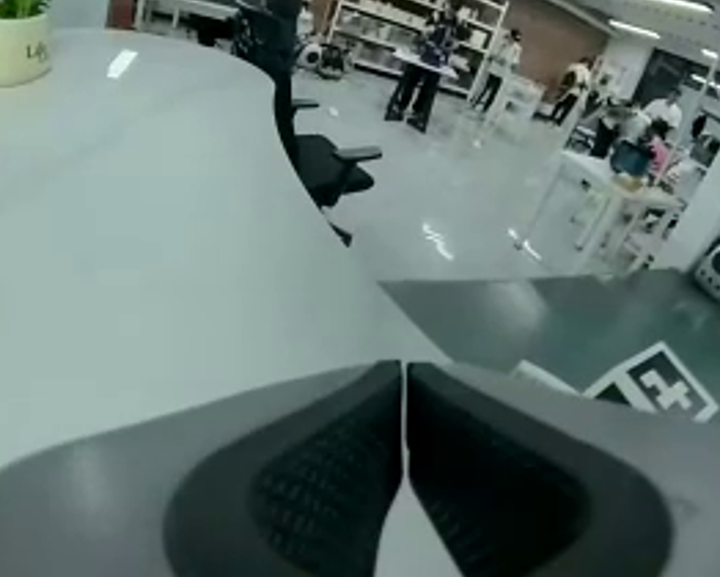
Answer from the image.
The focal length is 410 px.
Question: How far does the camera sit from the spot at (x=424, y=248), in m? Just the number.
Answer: 2.404

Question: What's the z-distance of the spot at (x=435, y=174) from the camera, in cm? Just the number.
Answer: 334.2

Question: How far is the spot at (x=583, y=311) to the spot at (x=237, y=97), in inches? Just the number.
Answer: 76.8

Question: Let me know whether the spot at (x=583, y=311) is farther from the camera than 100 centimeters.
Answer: Yes.

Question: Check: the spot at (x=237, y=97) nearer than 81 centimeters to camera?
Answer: Yes.

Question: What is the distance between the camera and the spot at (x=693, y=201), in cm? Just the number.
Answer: 243.8

